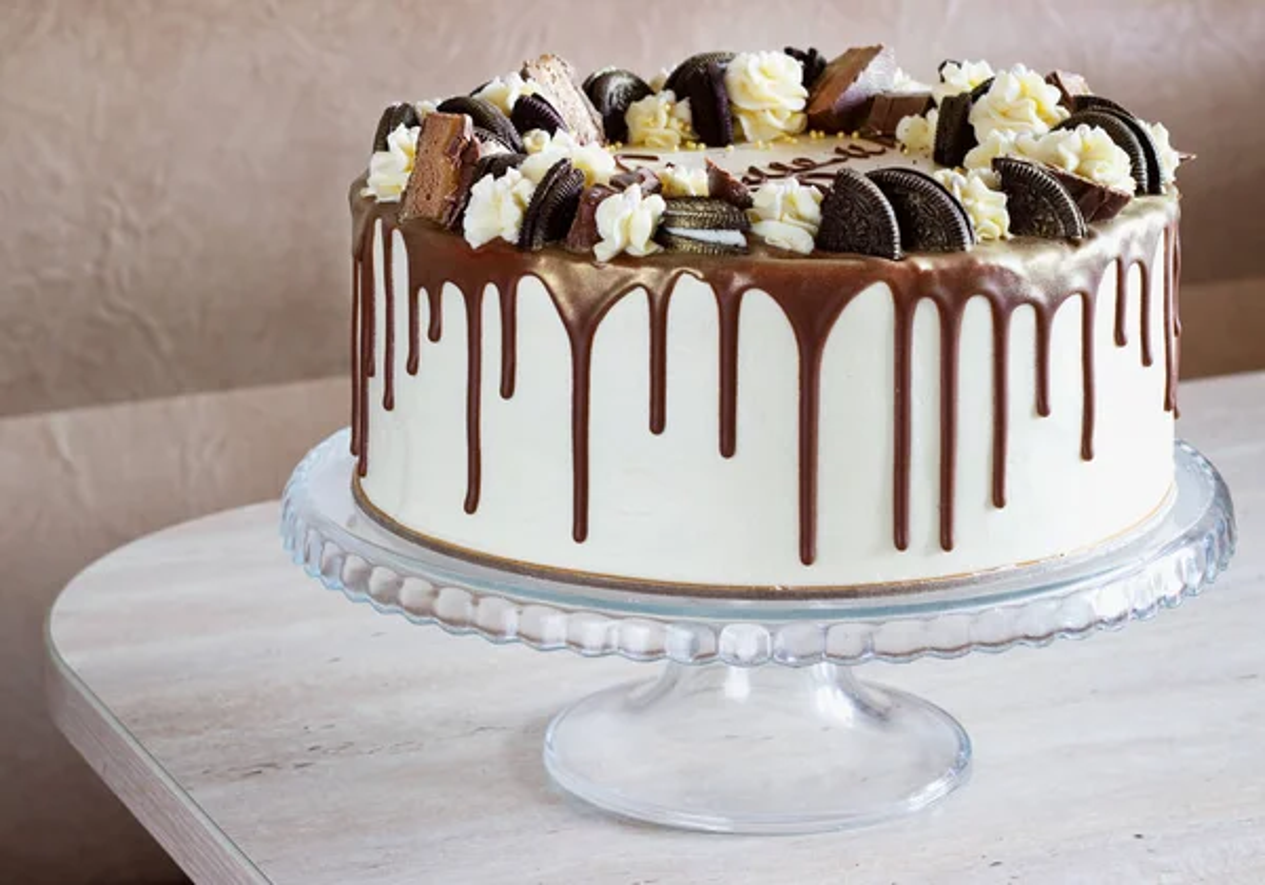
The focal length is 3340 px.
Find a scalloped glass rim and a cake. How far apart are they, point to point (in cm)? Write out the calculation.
Scalloped glass rim: at (762, 624), depth ≈ 110.6 cm
Cake: at (768, 325), depth ≈ 109.8 cm
Difference across the image ≈ 9.9 cm
Depth difference = 110.6 - 109.8 = 0.8 cm
Distance = √(difference across the image² + depth difference²) = √(9.9² + 0.8²) = 9.9 cm
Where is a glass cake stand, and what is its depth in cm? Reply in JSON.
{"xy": [762, 658], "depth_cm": 110.7}
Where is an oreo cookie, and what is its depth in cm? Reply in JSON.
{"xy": [924, 211], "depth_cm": 110.8}
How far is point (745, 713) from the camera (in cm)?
128.2
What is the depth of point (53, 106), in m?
1.630
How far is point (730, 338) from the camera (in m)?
1.098
